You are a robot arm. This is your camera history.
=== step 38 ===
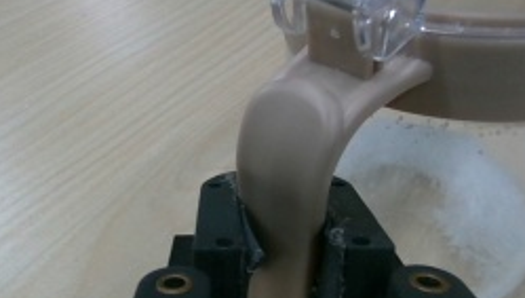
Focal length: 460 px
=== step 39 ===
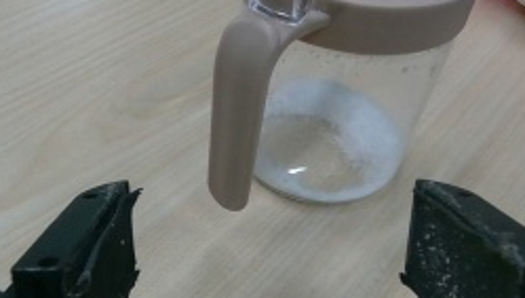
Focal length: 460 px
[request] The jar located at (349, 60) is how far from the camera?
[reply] ~14.6 cm.
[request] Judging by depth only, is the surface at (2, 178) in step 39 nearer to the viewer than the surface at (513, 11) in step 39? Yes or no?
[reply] Yes.
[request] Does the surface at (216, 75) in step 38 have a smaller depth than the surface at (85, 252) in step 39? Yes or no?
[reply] No.
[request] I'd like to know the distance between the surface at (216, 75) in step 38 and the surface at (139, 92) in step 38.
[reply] ~4.0 cm.
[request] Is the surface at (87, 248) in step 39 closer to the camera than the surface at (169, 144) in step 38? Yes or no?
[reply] Yes.
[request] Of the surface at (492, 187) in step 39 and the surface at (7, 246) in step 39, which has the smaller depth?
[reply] The surface at (7, 246) in step 39.
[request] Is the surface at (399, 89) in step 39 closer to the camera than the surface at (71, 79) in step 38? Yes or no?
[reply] Yes.
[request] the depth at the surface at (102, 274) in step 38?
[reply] ~15.4 cm.
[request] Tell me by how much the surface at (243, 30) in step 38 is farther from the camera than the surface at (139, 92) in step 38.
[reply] ~3.9 cm.
